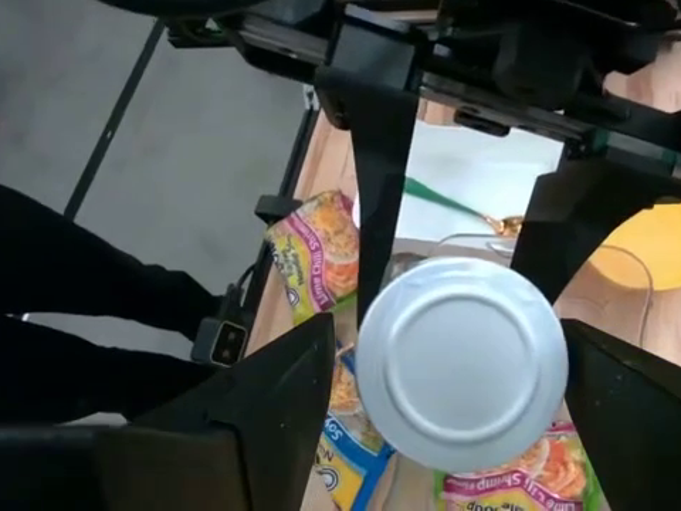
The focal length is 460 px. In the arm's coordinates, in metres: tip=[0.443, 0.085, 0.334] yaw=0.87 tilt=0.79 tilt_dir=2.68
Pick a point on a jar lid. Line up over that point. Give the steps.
Jar lid: pixel (463, 364)
Where the gripper would land: (449, 335)
Error right in the picture ≈ 0.004 m
Error up in the picture ≈ -0.009 m
Picture right, in the arm's axes = (cos(yaw), sin(yaw)) = (cos(0.87), sin(0.87)) = (0.645, 0.764)
Picture up, in the arm's axes = (-sin(yaw), cos(yaw)) = (-0.764, 0.645)
Move = error right · picture right + error up · picture up = 0.004 · (0.645, 0.764) + (-0.009) · (-0.764, 0.645) = (0.009, -0.003) m
Goal = tip + move = (0.443, 0.085) + (0.009, -0.003) = (0.452, 0.082) m
Length of the move = √(0.009² + (-0.003)²) = 0.009 m
Lined up before moving (within 0.02 m)? 0.009 < 0.02, so yes
